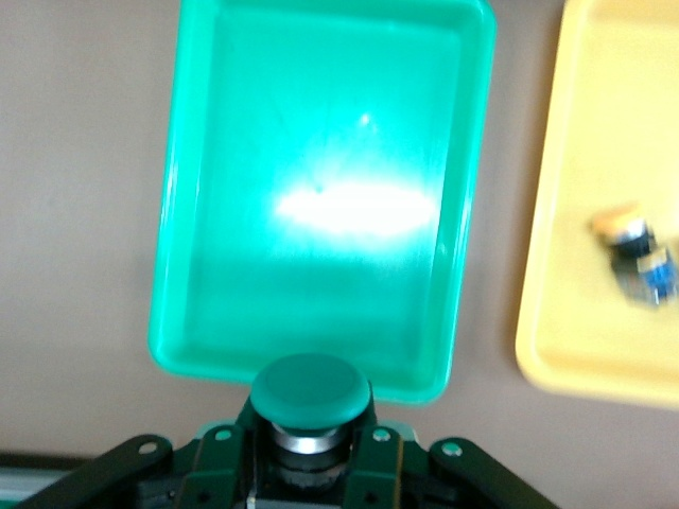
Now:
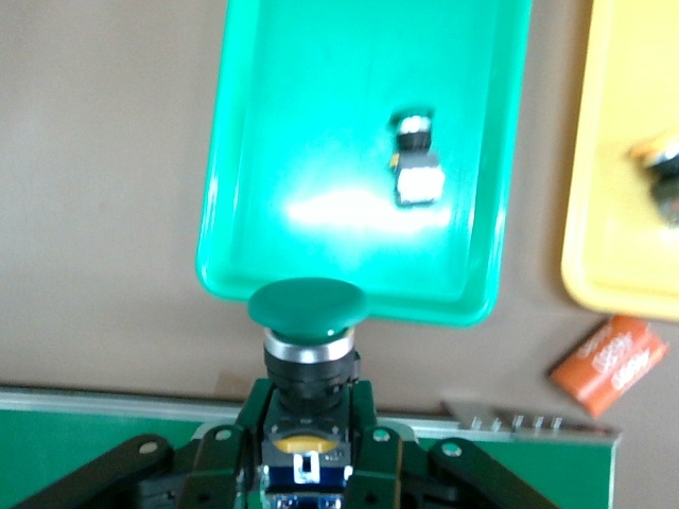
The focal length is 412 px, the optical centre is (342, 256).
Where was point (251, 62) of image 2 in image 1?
[203, 128]
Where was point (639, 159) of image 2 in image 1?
[600, 236]
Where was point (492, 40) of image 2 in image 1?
[453, 106]
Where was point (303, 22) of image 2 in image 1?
[256, 86]
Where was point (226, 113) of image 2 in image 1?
[175, 188]
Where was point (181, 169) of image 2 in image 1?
[134, 238]
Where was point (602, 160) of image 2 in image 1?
[562, 232]
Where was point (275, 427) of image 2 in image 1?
moved
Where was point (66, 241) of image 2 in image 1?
[20, 309]
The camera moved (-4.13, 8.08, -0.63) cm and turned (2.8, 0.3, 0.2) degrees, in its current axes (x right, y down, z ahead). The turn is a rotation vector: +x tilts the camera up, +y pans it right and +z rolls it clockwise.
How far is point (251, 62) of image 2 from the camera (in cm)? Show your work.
In image 1: (203, 128)
Lens distortion: small
With the camera's turn undone = (203, 128) rotated by (-2.8, -0.3, -0.2) degrees = (202, 150)
Parallax in y = 150 − 62 = 88 px
Pixels from centre = 150 − 256 = -106 px
Depth = (focal length × move down − pixels from centre × move ahead) / parallax = (412 × 8.08 − (-106) × (-0.63)) / 88 = (3328.96 − 66.78) / 88 = 3262.18 / 88 = 37.1 cm
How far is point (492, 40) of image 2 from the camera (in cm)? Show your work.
In image 1: (453, 106)
Lens distortion: small
With the camera's turn undone = (453, 106) rotated by (-2.8, -0.3, -0.2) degrees = (448, 128)
Parallax in y = 128 − 40 = 88 px
Pixels from centre = 128 − 256 = -128 px
Depth = (focal length × move down − pixels from centre × move ahead) / parallax = (412 × 8.08 − (-128) × (-0.63)) / 88 = (3328.96 − 80.64) / 88 = 3248.32 / 88 = 36.9 cm
